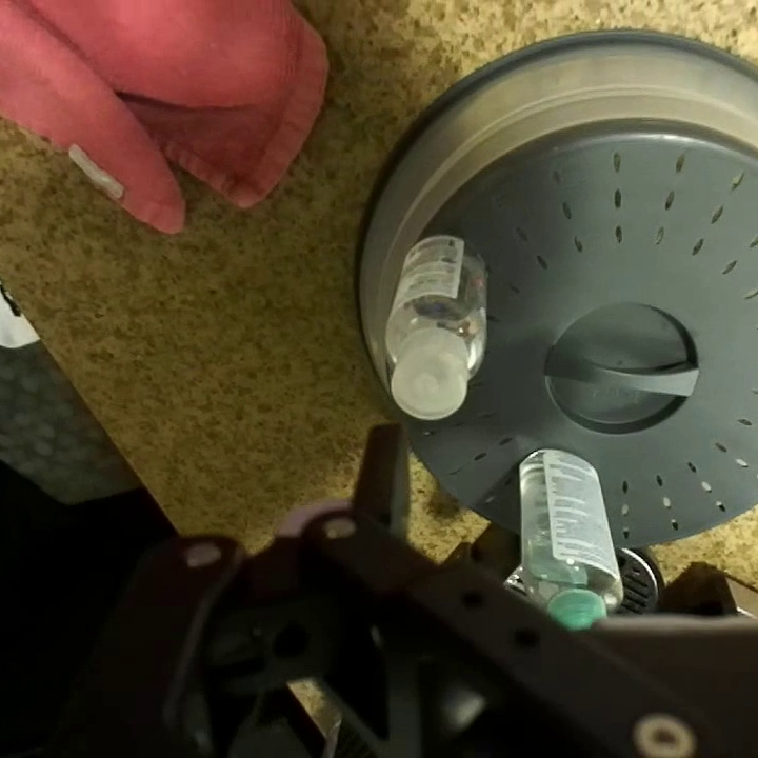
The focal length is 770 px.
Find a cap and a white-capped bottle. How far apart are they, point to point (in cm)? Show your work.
Cap: pixel (429, 377), depth ~ 24.0 cm
White-capped bottle: pixel (438, 312), depth ~ 25.6 cm
Difference across the image ~ 2.2 cm
Depth difference = 25.6 - 24.0 = 1.6 cm
Distance = sqrt(difference across the image**2 + depth difference**2) = sqrt(2.2**2 + 1.6**2) = 2.7 cm
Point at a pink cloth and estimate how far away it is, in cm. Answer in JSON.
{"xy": [176, 77], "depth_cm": 33.7}
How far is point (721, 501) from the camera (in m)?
0.377
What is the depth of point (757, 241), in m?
0.313
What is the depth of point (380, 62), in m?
0.361
